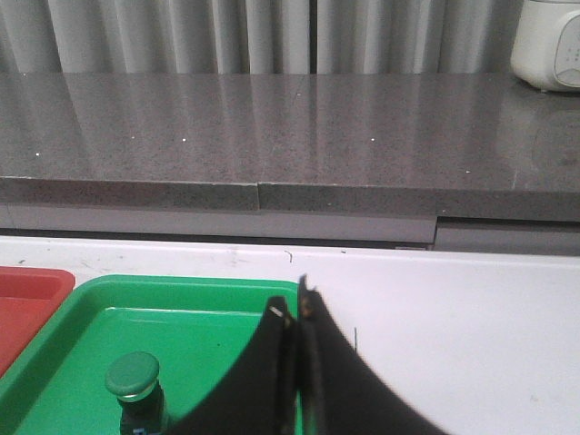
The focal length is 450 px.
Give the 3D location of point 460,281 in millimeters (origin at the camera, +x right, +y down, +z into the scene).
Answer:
(198, 75, 526)

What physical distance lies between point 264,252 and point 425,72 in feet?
2.367

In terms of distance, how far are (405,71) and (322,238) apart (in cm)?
66.6

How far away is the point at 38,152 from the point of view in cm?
66.4

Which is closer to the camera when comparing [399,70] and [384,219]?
[384,219]

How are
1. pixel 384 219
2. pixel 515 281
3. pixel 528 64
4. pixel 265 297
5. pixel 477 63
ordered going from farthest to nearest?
pixel 477 63 → pixel 528 64 → pixel 384 219 → pixel 515 281 → pixel 265 297

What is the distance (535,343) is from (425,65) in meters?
0.806

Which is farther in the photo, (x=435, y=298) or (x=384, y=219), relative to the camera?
(x=384, y=219)

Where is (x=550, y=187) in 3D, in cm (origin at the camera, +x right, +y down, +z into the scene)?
(30.5, -3.5, 53.1)

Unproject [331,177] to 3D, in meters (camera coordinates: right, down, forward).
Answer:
(0.053, -0.051, 0.570)

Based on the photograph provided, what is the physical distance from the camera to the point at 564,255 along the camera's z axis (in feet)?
1.879

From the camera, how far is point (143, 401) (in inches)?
12.76

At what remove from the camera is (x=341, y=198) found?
1.821ft

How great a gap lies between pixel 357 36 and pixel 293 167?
2.031 feet

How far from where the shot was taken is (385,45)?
3.510 feet

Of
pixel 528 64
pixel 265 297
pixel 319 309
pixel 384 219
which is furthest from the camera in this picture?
pixel 528 64

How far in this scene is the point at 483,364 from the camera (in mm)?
421

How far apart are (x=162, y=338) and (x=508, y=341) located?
34.2 cm

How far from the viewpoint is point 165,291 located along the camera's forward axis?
488mm

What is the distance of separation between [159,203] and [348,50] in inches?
28.25

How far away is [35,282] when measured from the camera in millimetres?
507

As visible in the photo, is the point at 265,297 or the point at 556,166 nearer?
the point at 265,297

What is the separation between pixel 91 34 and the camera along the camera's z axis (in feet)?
3.779
